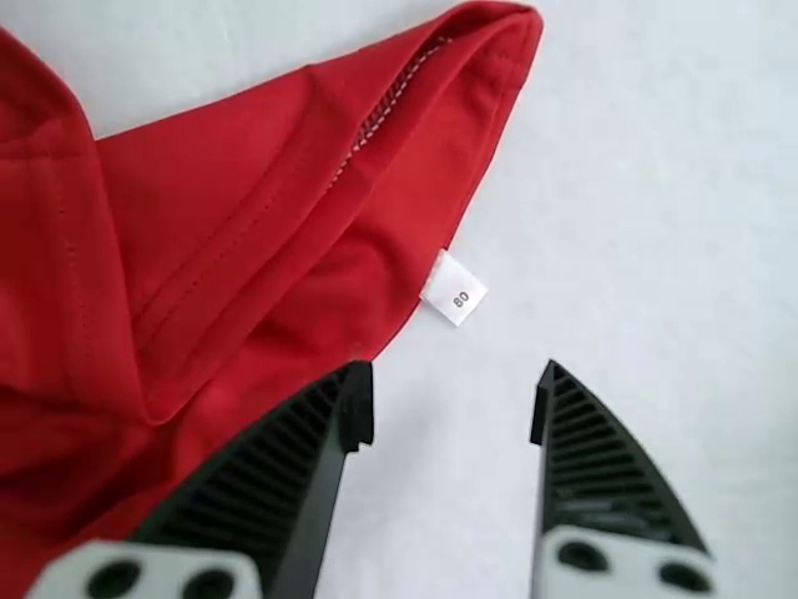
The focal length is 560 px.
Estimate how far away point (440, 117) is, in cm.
14.6
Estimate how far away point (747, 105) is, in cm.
14.7
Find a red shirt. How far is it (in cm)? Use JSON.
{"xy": [226, 248], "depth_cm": 15.0}
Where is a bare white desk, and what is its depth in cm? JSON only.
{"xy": [648, 186], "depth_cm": 15.3}
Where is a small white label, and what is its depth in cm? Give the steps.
Location: (453, 291)
Edge pixels: (430, 273), (475, 307)
Apparent size = √((475 − 430)² + (307 − 273)²) = 56 px
Physical size ≈ 1.6 cm
Distance = focal length × physical size / apparent size = 560 × 1.6 / 56 = 16.0 cm
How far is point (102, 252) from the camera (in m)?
0.146
